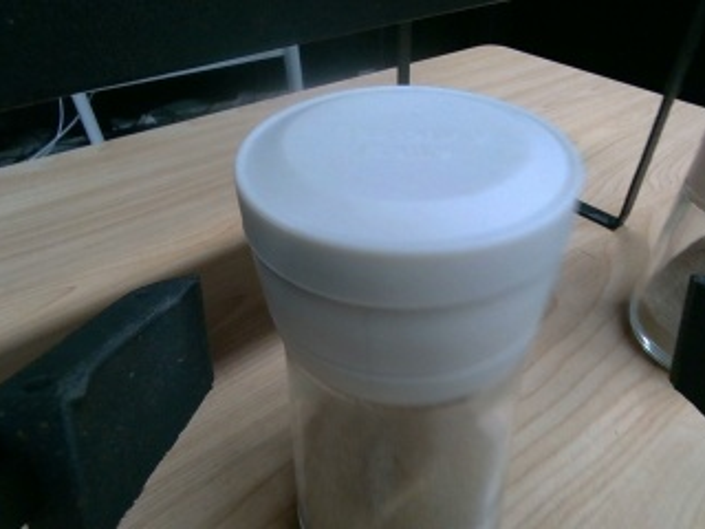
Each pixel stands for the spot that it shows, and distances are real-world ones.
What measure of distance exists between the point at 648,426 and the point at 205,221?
9.57 inches

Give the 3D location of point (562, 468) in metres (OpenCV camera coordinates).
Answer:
(0.077, 0.075, 0.168)

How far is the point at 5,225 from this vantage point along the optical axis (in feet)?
0.913

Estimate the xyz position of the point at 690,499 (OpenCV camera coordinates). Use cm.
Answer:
(12.0, 8.3, 15.9)

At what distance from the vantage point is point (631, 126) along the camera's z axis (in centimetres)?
38.2

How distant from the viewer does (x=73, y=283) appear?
0.244 meters

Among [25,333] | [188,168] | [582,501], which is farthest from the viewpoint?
[188,168]

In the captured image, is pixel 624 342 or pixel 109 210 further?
pixel 109 210

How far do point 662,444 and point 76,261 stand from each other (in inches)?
11.10

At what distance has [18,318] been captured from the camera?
227mm

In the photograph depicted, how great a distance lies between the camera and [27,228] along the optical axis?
27.7 cm

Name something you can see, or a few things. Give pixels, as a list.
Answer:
- jar [410,298]

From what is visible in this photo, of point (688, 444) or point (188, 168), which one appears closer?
point (688, 444)

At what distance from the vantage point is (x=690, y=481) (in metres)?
0.163

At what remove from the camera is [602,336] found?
21.1 centimetres

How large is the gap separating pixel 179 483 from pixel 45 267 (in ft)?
0.486

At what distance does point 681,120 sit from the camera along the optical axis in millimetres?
396
